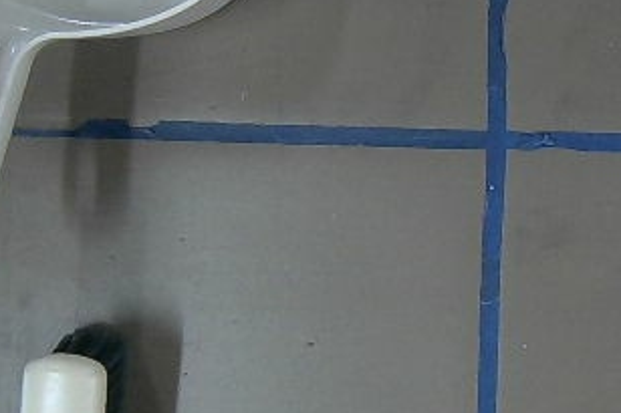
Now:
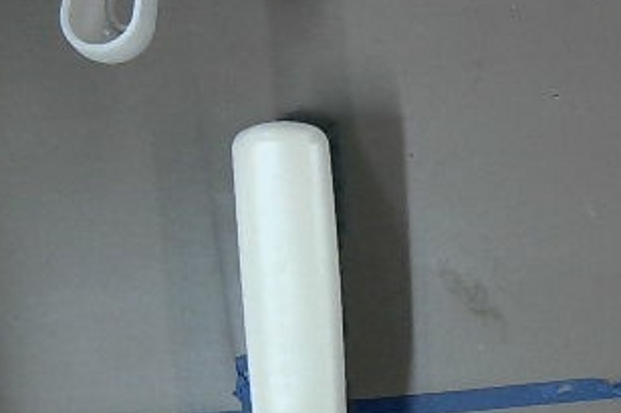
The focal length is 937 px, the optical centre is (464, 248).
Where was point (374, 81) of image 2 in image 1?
[162, 309]
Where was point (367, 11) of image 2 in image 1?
[165, 251]
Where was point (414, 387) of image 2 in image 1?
out of view
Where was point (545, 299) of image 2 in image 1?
out of view
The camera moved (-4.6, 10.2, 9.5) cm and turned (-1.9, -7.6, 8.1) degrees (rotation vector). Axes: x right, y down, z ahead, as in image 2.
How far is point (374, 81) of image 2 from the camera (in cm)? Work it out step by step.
Same point in image 1: (162, 309)
Lens distortion: small
Without the rotation = (162, 309) rotated by (1.9, 7.6, -8.1) degrees = (303, 308)
Shift in y = 308 − 81 = 227 px
Pixels from centre = 308 − 248 = 60 px
Depth = (focal length × move down − pixels from centre × move ahead) / shift = (937 × 10.2 − 60 × 9.5) / 227 = (9557.4 − 570) / 227 = 8987.4 / 227 = 39.6 cm
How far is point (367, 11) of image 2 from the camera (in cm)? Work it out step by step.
Same point in image 1: (165, 251)
Lens distortion: small
Without the rotation = (165, 251) rotated by (1.9, 7.6, -8.1) degrees = (298, 253)
Shift in y = 253 − 11 = 242 px
Pixels from centre = 253 − 248 = 5 px
Depth = (focal length × move down − pixels from centre × move ahead) / shift = (937 × 10.2 − 5 × 9.5) / 242 = (9557.4 − 47.5) / 242 = 9509.9 / 242 = 39.3 cm
